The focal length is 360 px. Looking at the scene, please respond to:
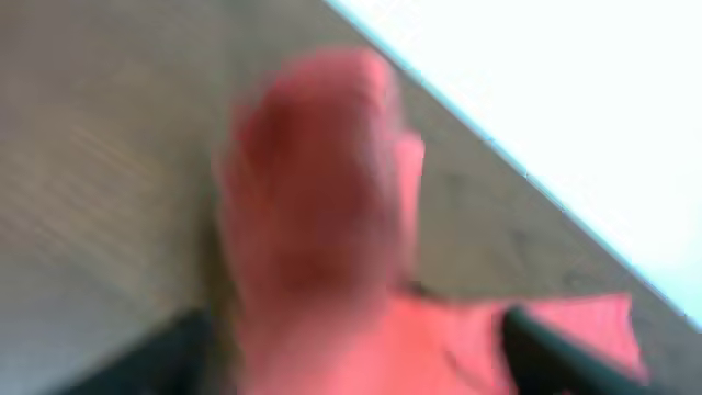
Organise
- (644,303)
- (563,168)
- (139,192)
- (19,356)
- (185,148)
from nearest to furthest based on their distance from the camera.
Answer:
(19,356)
(139,192)
(185,148)
(563,168)
(644,303)

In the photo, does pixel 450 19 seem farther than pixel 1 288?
Yes

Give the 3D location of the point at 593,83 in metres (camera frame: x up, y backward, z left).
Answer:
(0.113, -0.348, -0.237)

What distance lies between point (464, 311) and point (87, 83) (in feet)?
1.199

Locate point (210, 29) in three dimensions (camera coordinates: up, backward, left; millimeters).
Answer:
(146, -305, 124)

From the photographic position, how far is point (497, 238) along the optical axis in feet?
1.327

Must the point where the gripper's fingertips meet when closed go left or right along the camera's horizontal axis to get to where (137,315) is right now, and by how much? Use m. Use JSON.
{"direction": "left", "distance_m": 0.134}

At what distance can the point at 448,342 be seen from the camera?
30.7 centimetres

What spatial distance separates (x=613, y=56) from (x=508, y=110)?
0.110m

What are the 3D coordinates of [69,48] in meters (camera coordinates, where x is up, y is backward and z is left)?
(0.105, -0.246, 0.199)

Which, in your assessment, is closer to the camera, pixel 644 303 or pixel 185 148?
pixel 185 148

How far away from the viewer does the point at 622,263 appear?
521mm

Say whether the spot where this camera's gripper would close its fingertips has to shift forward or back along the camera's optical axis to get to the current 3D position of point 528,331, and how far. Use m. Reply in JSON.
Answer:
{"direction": "back", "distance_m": 0.020}

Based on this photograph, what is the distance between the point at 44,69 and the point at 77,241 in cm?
12.0

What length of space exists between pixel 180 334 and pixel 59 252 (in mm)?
195

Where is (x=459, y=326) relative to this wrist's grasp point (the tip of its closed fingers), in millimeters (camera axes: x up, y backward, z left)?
(-86, -236, -99)

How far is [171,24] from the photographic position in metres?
0.289

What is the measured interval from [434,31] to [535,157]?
7.98 inches

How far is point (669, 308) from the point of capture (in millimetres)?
551

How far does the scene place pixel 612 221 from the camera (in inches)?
18.58

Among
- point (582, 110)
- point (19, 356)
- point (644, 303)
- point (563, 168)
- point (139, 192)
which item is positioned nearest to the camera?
point (19, 356)

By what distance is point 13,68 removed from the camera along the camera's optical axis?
227 mm

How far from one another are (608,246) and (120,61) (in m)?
0.621

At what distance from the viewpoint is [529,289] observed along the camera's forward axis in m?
0.405

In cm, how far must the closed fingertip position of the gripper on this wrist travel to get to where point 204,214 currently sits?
19.7

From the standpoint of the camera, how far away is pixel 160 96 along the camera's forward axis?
10.55 inches

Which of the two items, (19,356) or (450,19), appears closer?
(19,356)
